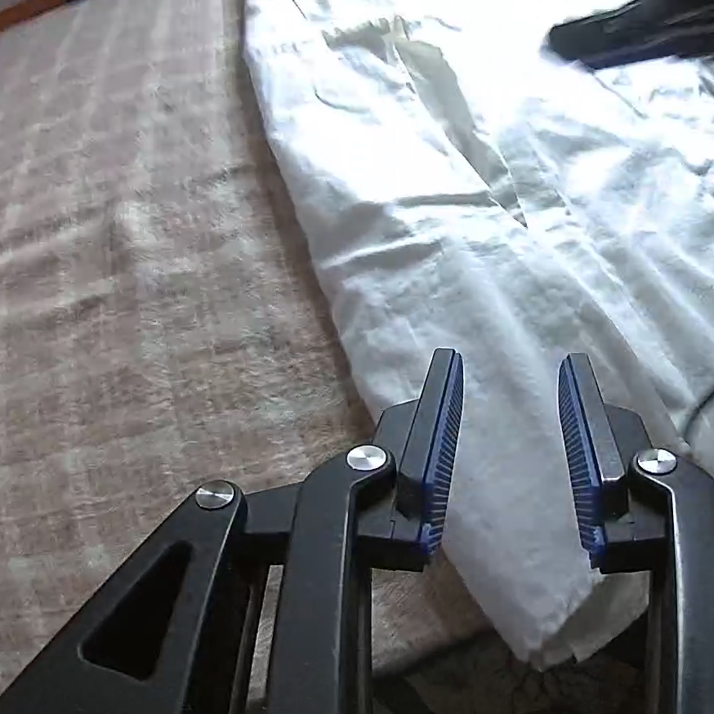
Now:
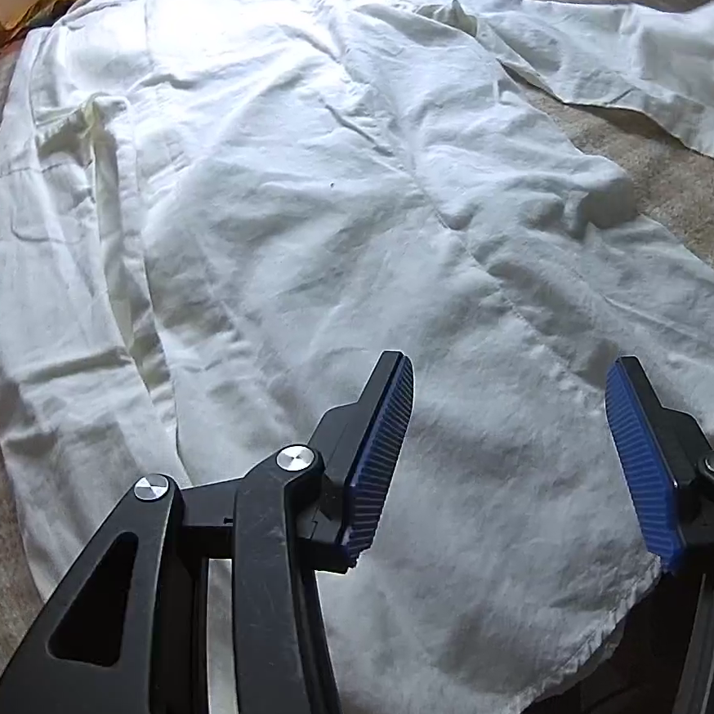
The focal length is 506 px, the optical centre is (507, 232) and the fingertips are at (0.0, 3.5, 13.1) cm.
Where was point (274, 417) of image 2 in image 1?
[606, 270]
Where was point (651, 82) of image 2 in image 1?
out of view
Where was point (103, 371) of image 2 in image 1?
[473, 207]
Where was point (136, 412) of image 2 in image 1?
[518, 238]
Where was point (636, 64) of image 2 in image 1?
out of view
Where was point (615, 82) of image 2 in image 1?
out of view
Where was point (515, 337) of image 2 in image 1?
out of view
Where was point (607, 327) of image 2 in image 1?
out of view
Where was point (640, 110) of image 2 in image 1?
out of view
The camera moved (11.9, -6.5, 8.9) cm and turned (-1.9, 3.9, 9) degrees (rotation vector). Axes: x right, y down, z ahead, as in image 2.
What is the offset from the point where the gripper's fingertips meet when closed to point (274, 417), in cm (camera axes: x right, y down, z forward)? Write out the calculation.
Match in image 1: (606, 270)
Lens distortion: too large to triangulate
Depth by eye ≈ 16.1 cm
Right of the camera ≈ -8.5 cm
Down from the camera ≈ 6.7 cm
From the fingertips = (right, down, depth) - fingertips = (-8.5, 6.7, 16.1) - (0.0, 3.5, 13.1) = (-8.5, 3.2, 3.0) cm
Between the fingers? no
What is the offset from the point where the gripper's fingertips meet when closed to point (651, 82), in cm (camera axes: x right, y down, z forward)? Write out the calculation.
Match in image 1: out of view, so can't triangulate
Depth by eye ≈ 31.8 cm
Right of the camera ≈ 9.6 cm
Down from the camera ≈ -10.1 cm
From the fingertips = (right, down, depth) - fingertips = (9.6, -10.1, 31.8) - (0.0, 3.5, 13.1) = (9.6, -13.6, 18.7) cm
Between the fingers? no
